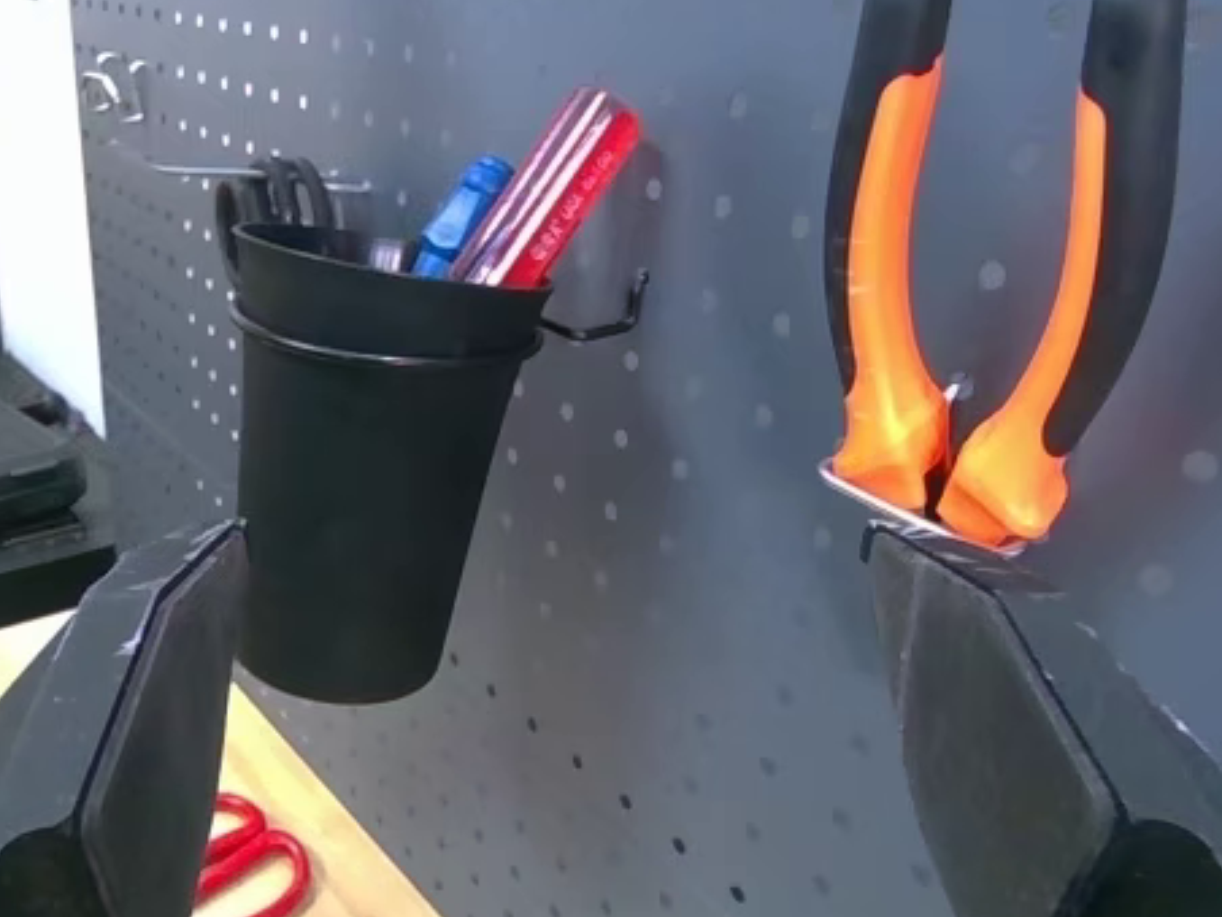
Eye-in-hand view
The camera is separated from the black cup by 0.257 m.
Edge to edge, the black cup spans 0.066 m.
